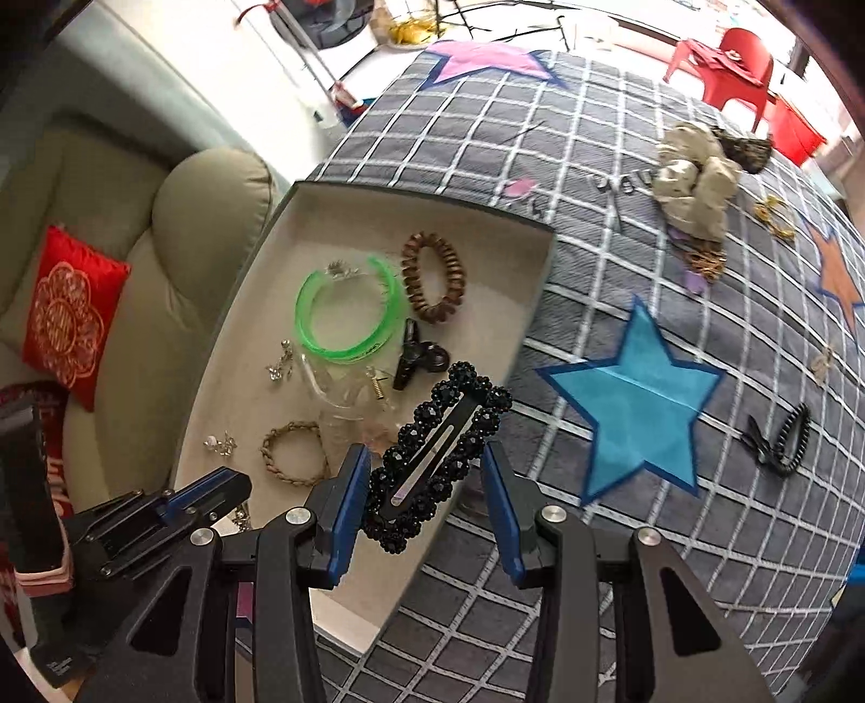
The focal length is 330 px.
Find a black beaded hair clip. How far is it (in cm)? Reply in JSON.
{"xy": [398, 504], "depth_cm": 11.6}
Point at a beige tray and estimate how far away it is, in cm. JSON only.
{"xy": [323, 223], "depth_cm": 25.1}
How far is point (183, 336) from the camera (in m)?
0.437
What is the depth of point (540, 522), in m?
0.071
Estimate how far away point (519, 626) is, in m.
0.164
